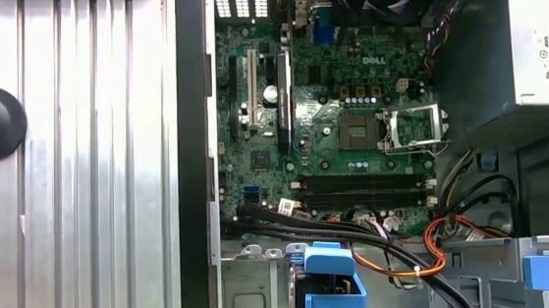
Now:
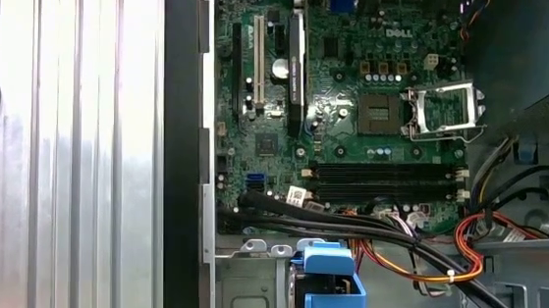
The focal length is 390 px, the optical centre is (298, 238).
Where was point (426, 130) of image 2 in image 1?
[399, 145]
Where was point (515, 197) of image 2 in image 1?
[478, 201]
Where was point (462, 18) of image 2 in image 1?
[429, 45]
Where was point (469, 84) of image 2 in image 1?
[435, 105]
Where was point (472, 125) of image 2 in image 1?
[438, 140]
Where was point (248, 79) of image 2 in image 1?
[243, 105]
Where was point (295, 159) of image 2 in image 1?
[285, 173]
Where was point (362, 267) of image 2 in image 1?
hidden
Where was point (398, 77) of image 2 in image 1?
[373, 99]
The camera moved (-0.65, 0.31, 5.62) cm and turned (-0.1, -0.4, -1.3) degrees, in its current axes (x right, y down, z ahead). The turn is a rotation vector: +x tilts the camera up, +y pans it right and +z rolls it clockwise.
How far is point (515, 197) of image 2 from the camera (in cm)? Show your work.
In image 1: (478, 201)
Lens distortion: small
With the camera's turn undone = (478, 201) rotated by (0.1, 0.4, 1.3) degrees = (482, 204)
Shift in x = 482 - 515 = -33 px
Pixels from centre = 482 - 298 = 184 px
Depth = (focal length * move right - pixels from centre * move ahead) / shift = (390 * (-0.65) - 184 * 5.62) / (-33) = (-253.5 - 1034.08) / (-33) = -1287.58 / (-33) = 39.0 cm
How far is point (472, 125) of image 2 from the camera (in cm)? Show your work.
In image 1: (438, 140)
Lens distortion: small
With the camera's turn undone = (438, 140) rotated by (0.1, 0.4, 1.3) degrees = (443, 142)
Shift in x = 443 - 472 = -29 px
Pixels from centre = 443 - 298 = 145 px
Depth = (focal length * move right - pixels from centre * move ahead) / shift = (390 * (-0.65) - 145 * 5.62) / (-29) = (-253.5 - 814.9) / (-29) = -1068.4 / (-29) = 36.8 cm
